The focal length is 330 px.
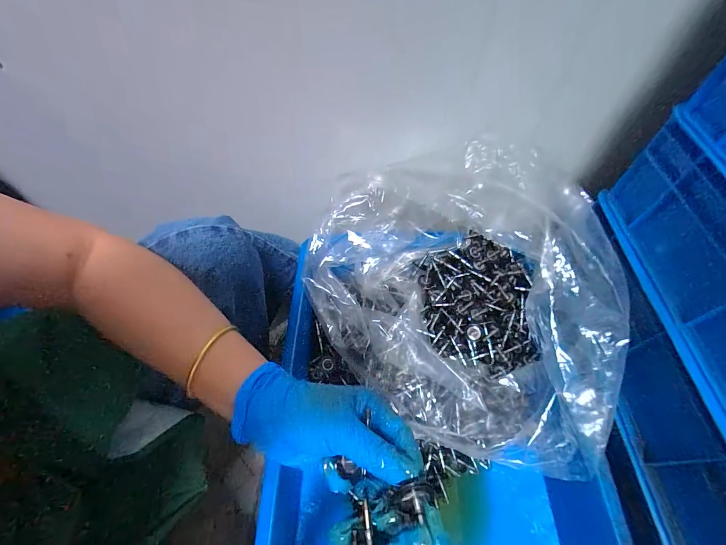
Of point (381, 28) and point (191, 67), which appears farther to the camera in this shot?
point (191, 67)

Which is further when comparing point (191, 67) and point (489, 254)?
point (489, 254)

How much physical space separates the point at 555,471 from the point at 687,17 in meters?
0.51

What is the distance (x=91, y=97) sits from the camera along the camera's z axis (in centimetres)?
40.8

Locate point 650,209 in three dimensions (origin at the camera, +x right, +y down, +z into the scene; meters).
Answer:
(0.303, -0.066, 0.343)

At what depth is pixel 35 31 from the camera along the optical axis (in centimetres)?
34.7

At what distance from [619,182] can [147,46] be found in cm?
53.6

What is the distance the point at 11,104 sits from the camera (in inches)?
16.58

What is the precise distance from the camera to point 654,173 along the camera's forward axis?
1.117ft

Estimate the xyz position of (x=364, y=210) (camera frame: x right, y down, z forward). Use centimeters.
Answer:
(0.2, -9.3, 48.8)

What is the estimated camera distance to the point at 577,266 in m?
0.32

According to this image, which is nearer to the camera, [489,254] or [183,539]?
[489,254]

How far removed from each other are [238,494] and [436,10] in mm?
774

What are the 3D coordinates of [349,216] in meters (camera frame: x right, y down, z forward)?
(-0.021, -0.084, 0.488)

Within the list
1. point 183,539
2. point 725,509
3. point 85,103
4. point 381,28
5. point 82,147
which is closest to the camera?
point 381,28

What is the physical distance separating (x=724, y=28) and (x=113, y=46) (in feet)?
2.13

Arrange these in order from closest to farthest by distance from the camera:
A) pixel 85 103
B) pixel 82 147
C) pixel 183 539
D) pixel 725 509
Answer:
pixel 725 509 < pixel 85 103 < pixel 82 147 < pixel 183 539

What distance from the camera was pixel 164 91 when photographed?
0.39 metres

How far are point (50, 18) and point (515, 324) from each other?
616mm

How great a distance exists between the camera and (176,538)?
1.850 feet

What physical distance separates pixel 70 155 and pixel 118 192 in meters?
0.08

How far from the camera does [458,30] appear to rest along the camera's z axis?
0.28 m

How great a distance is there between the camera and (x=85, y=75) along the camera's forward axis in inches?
15.14
